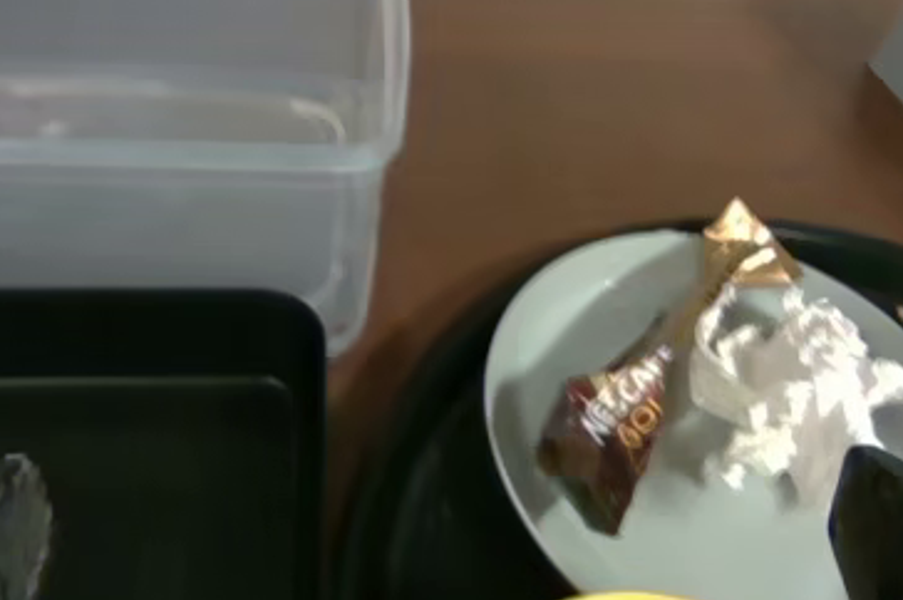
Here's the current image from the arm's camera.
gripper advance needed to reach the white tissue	152 mm
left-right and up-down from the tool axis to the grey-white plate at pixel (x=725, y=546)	95 mm to the right, 150 mm down
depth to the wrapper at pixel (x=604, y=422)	268 mm
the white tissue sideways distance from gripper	121 mm to the right
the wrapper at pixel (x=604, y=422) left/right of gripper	Right
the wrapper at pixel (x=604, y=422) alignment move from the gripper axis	53 mm to the right, 110 mm down
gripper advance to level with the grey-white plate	123 mm
